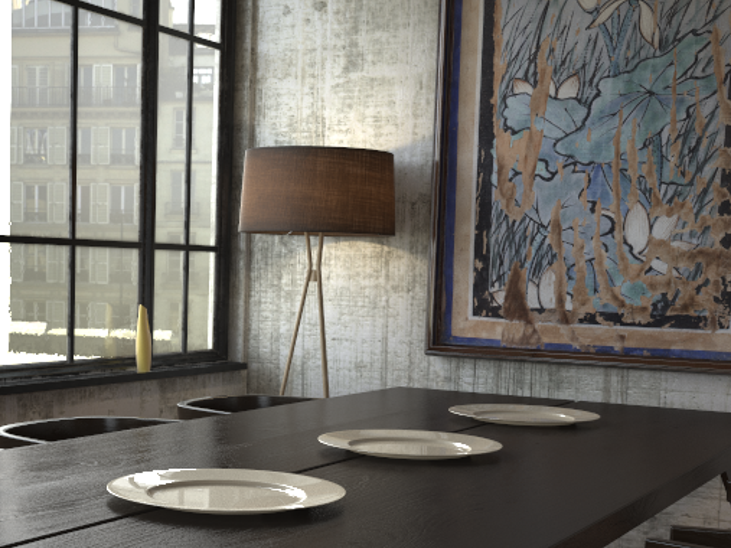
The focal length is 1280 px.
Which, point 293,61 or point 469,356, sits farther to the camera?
point 293,61

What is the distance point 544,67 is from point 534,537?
12.8 feet

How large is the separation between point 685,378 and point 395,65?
2074 millimetres

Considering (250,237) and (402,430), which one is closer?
(402,430)

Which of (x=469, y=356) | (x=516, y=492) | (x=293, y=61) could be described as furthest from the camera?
(x=293, y=61)

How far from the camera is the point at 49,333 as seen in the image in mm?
5530

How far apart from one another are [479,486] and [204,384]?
357cm

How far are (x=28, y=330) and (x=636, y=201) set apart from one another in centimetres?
275

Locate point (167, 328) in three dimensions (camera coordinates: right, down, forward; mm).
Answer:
(-987, 268, 6348)

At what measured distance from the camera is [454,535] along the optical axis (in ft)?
8.15

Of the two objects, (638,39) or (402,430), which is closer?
(402,430)

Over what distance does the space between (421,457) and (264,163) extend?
8.91ft

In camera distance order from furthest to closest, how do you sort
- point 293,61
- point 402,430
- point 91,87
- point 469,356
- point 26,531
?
point 293,61 > point 469,356 > point 91,87 > point 402,430 > point 26,531

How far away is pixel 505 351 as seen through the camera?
239 inches

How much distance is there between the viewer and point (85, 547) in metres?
2.24

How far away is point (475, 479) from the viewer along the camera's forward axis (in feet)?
10.4

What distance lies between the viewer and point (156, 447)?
138 inches

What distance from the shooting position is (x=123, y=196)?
600 cm

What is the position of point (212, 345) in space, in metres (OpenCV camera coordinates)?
(-0.81, 0.38, 6.72)

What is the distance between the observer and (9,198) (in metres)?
5.29

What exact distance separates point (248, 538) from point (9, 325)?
3.20 meters

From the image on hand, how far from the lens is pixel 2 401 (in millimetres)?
5108

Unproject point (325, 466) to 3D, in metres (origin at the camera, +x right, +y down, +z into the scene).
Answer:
(-0.11, 0.51, 3.34)
